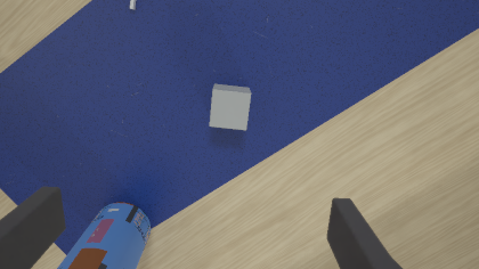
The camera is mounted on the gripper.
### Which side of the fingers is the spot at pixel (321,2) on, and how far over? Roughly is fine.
10 centimetres to the right.

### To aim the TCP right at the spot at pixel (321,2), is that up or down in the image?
Up.

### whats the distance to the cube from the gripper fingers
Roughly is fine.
21 centimetres.

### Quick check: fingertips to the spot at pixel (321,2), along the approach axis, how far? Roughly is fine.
25 centimetres.

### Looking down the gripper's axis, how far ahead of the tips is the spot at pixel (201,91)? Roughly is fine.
25 centimetres.

